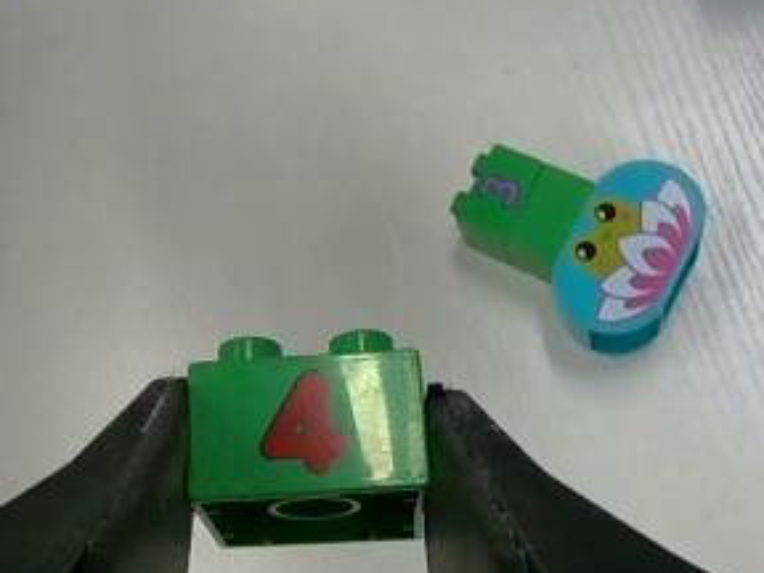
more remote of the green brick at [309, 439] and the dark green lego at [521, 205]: dark green lego
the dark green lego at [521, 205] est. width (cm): 3.6
